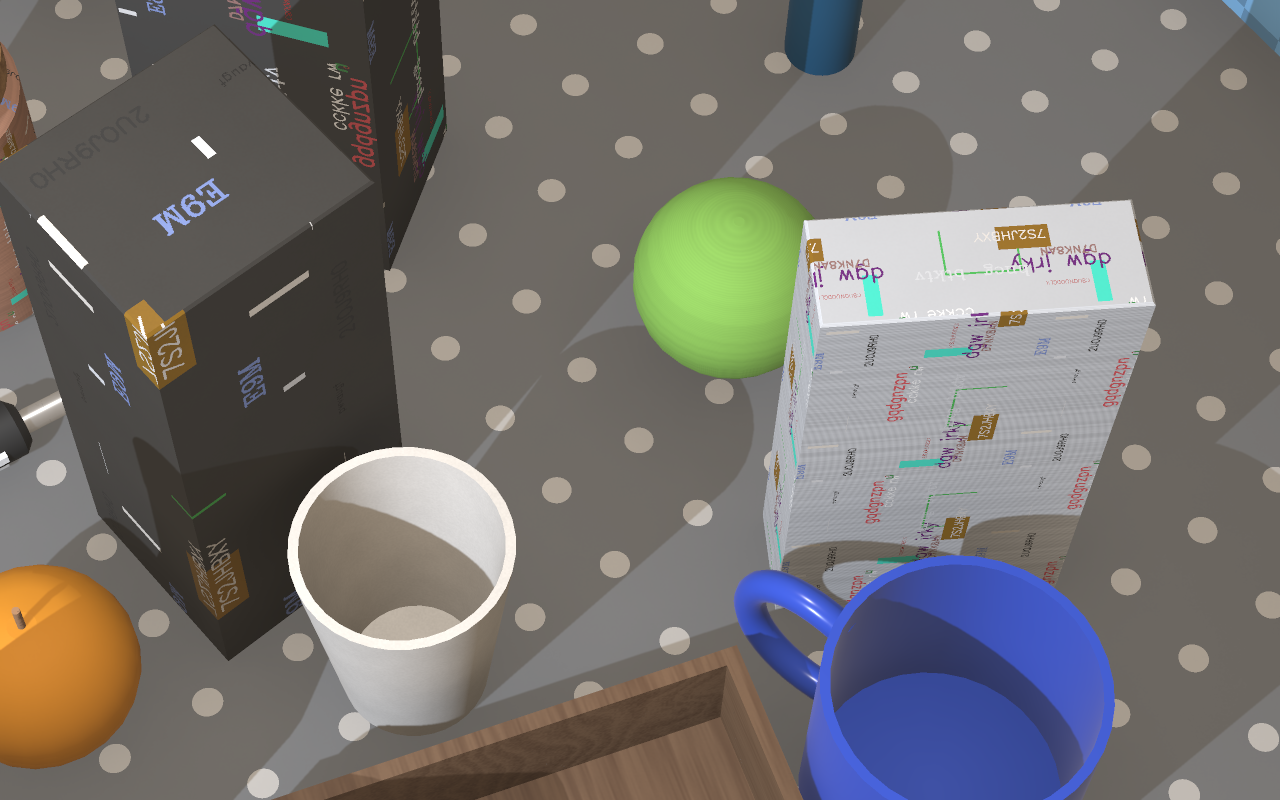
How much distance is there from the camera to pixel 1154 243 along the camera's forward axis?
0.94 m

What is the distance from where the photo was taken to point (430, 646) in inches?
29.94

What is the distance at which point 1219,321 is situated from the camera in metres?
0.92

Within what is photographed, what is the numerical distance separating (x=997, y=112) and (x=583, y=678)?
269 mm

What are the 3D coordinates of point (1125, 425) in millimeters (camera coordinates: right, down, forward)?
(164, 9, 901)

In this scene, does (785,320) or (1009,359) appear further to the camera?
(785,320)

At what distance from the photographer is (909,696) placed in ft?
2.77

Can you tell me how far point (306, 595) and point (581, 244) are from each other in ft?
0.70

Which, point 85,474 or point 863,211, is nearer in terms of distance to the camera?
point 85,474

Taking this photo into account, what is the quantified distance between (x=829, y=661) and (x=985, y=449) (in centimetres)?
7.8

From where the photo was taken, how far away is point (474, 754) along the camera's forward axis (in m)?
0.79

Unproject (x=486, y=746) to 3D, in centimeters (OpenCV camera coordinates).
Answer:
(-4.5, 10.3, 79.2)

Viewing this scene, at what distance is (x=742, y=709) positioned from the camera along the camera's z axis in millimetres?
804

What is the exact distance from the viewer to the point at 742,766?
0.83 metres

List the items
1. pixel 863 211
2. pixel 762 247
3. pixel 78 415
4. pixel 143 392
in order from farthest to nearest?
1. pixel 863 211
2. pixel 762 247
3. pixel 78 415
4. pixel 143 392

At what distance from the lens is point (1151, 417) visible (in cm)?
90.3

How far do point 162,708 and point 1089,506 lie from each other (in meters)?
0.31
